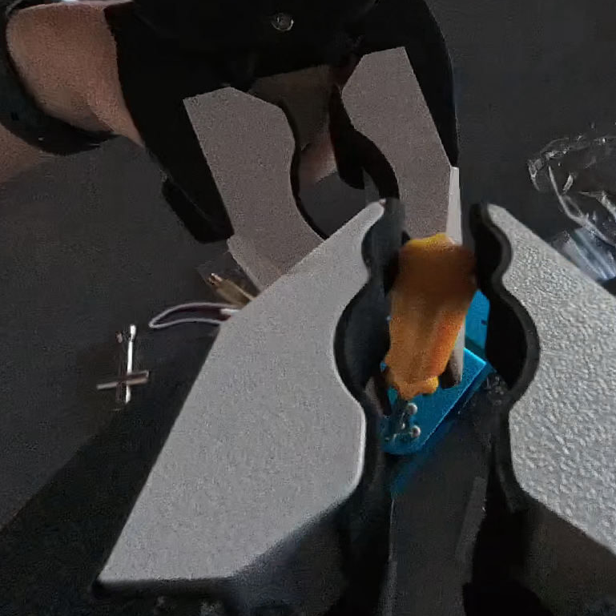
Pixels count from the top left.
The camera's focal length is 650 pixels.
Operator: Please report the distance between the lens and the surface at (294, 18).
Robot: 18.5cm
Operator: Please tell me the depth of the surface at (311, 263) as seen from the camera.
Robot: 11.4cm
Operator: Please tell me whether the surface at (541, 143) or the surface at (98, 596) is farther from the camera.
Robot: the surface at (541, 143)
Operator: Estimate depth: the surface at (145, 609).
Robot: 6.9cm
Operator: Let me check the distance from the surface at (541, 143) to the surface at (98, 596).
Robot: 41.3cm
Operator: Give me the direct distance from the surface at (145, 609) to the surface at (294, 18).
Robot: 16.2cm
